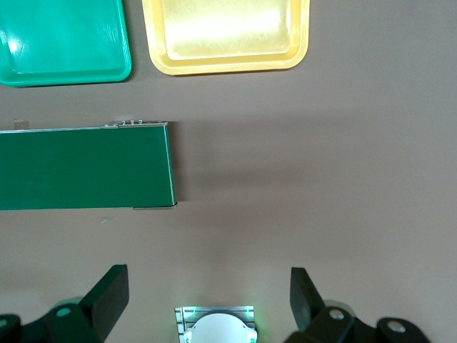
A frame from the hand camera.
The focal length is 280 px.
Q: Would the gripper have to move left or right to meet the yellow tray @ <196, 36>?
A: left
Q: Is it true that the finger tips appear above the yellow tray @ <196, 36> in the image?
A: no
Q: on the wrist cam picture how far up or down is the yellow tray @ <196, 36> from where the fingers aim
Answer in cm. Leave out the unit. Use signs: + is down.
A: -25.8
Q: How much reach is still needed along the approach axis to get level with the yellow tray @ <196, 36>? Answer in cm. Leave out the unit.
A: 34.4
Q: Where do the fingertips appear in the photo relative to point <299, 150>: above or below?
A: below
